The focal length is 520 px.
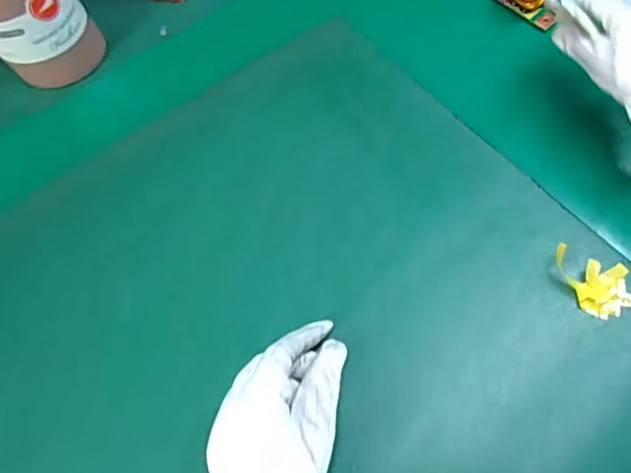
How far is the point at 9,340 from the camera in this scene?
1.573 feet

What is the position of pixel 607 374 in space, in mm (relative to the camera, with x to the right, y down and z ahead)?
(220, 104, 374)

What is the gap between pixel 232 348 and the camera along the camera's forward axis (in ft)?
1.447

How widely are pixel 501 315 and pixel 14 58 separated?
498mm

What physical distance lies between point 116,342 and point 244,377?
136 mm

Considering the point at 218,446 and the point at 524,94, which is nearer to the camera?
the point at 218,446

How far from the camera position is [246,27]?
1.892 ft

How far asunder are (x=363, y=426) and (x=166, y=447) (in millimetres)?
140

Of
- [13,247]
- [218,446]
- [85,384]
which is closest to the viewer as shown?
[218,446]

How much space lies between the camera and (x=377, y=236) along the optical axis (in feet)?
1.470

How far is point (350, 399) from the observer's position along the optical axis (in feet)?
1.344

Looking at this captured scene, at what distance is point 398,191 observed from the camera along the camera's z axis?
18.08 inches

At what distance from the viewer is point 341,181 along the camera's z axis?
18.75 inches

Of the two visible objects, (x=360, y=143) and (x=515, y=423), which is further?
(x=360, y=143)

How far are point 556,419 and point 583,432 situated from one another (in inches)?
0.79

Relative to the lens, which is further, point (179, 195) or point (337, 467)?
point (179, 195)

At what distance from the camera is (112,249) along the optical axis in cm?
49.5

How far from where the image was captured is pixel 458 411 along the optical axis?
39.1cm

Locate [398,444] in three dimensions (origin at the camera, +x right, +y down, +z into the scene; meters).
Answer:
(0.064, 0.146, 0.392)

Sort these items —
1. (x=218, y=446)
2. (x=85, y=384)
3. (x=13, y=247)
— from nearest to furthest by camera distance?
(x=218, y=446) < (x=85, y=384) < (x=13, y=247)

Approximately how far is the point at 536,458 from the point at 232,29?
50.4 cm

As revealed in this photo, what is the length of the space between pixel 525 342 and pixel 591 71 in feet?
0.730

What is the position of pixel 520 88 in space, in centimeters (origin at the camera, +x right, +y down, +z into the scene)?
(21.2, -15.1, 49.3)
